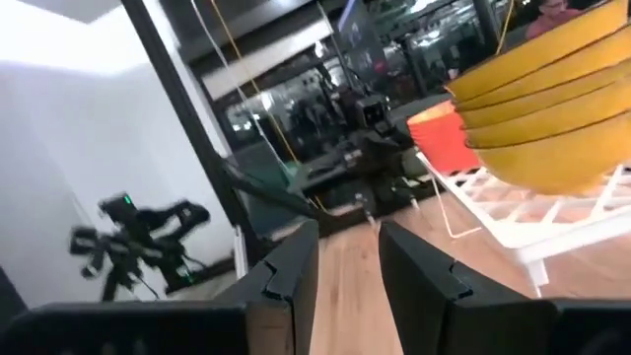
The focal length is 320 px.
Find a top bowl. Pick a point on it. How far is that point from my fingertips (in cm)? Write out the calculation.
Where the fingertips would meet: at (354, 231), depth ≈ 10.9 cm
Top bowl: at (507, 67), depth ≈ 20.1 cm
Forward = object depth − fingertip depth = 20.1 − 10.9 = 9.2 cm
Right of the fingertips ≈ 10.6 cm
Down from the fingertips ≈ -8.8 cm
Distance = √(forward² + right² + down²) = √(9.2² + 10.6² + (-8.8)²) = 16.6 cm
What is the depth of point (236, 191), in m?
0.800
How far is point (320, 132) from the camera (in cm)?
363.4
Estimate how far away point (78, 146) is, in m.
2.563
